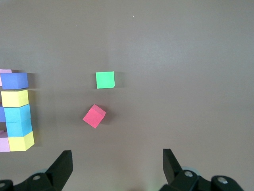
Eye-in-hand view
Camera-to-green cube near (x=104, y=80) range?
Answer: 565 millimeters
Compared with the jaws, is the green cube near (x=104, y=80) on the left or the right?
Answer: Left
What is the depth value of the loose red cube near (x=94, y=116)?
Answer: 585 millimeters
